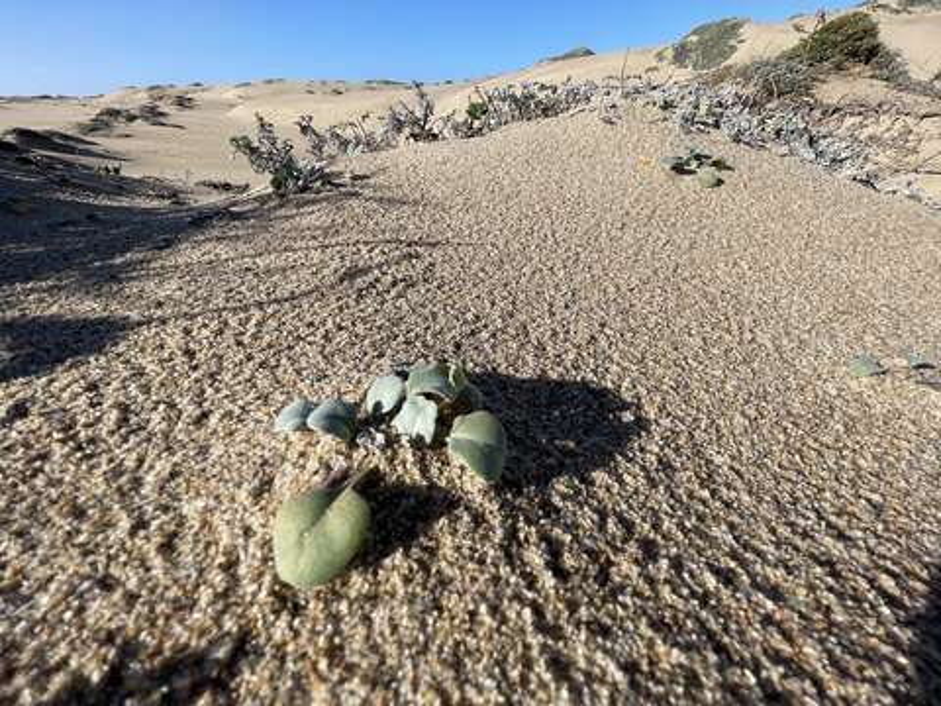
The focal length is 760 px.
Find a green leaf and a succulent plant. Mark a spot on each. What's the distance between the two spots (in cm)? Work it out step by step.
Green leaf: at (318, 536), depth ≈ 19.2 cm
Succulent plant: at (336, 503), depth ≈ 20.1 cm
Gap in the image plane ≈ 0.8 cm
Depth gap = 20.1 - 19.2 = 0.9 cm
Straight-line distance = sqrt(gap in the image plane^2 + depth gap^2) = sqrt(0.8^2 + 0.9^2) = 1.2 cm
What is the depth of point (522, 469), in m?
0.230
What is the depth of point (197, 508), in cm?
21.3
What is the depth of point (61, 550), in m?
0.199
